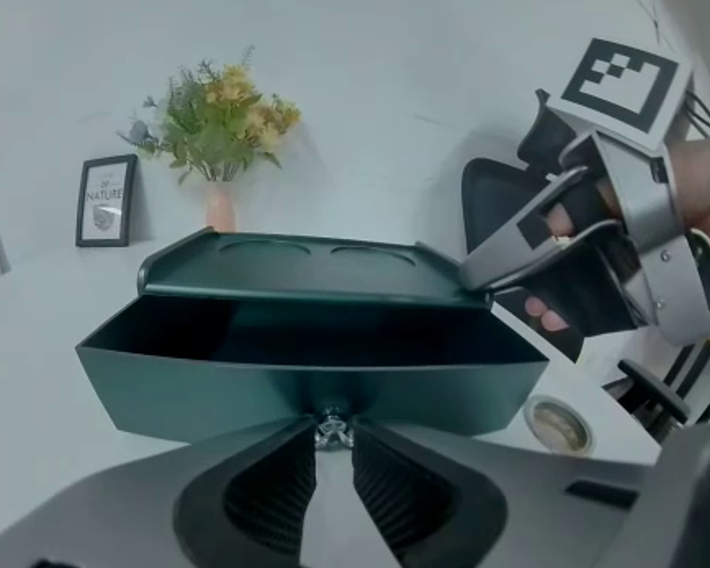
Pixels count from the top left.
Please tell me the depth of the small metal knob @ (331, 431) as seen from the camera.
About 10 centimeters from the camera.
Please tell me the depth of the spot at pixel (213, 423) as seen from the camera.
About 10 centimeters from the camera.
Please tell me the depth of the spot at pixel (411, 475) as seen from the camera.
About 6 centimeters from the camera.
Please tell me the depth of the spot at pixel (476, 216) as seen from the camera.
About 51 centimeters from the camera.
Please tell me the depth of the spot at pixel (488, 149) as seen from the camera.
About 55 centimeters from the camera.
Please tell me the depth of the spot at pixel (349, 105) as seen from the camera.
About 46 centimeters from the camera.
